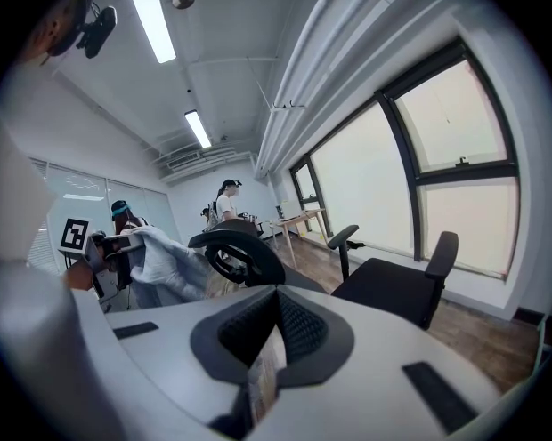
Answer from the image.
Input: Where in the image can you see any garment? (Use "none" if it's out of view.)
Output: <166, 258>
